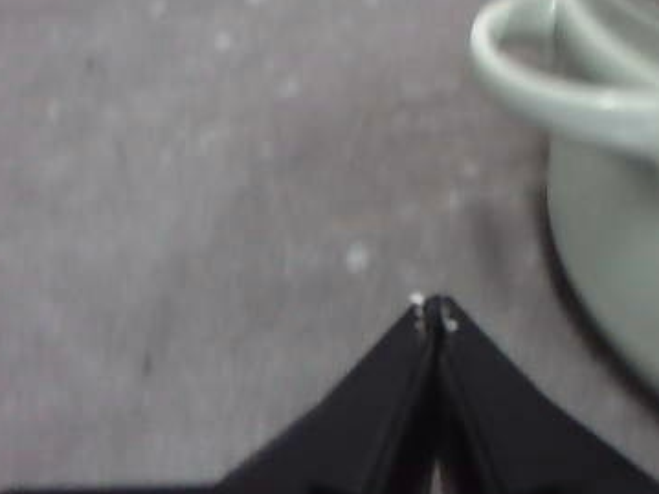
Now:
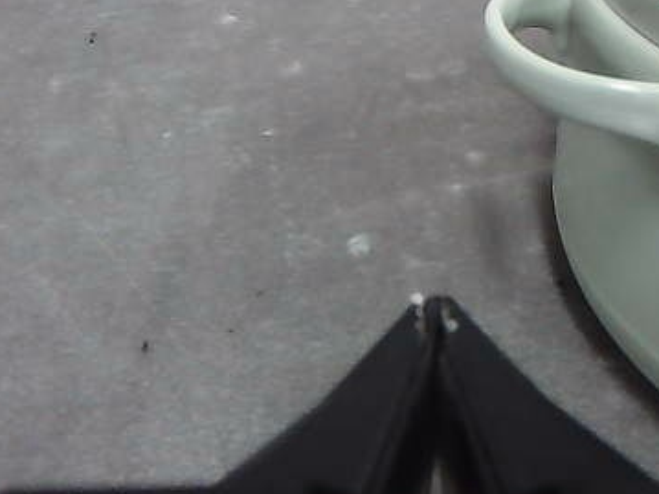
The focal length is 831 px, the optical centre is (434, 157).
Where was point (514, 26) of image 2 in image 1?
[501, 44]
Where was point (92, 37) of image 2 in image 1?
[90, 64]
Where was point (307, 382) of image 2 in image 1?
[308, 398]
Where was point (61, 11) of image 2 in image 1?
[58, 39]
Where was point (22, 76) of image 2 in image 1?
[21, 103]
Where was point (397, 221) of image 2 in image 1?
[394, 236]
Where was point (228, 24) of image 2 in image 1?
[224, 48]
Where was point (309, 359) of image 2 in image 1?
[309, 374]
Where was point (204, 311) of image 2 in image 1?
[205, 330]
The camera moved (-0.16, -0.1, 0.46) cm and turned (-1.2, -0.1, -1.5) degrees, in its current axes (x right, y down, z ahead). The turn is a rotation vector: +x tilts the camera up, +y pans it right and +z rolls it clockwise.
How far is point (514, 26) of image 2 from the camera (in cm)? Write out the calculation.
Same point in image 1: (501, 44)
Lens distortion: small
Corrected for the turn = (501, 44) rotated by (1.2, 0.1, 1.5) degrees = (506, 28)
Disparity in x = 506 - 514 = -8 px, too small to triangulate
Estimated depth ≈ 22.4 cm
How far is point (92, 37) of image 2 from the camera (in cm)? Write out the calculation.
Same point in image 1: (90, 64)
Lens distortion: small
Corrected for the turn = (90, 64) rotated by (1.2, 0.1, 1.5) degrees = (94, 37)
Disparity in x = 94 - 92 = 2 px, too small to triangulate
Estimated depth ≈ 49.2 cm
